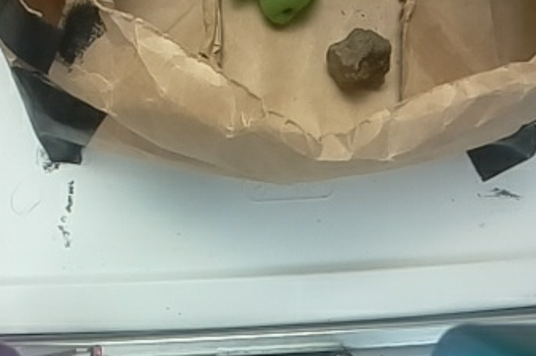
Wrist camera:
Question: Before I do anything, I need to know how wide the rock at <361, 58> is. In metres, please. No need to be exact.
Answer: 0.03 metres

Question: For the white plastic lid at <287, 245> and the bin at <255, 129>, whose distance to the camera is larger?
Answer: The white plastic lid

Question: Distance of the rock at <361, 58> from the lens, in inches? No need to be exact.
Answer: 11 inches

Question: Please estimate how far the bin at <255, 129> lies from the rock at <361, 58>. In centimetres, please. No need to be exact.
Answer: 14 centimetres

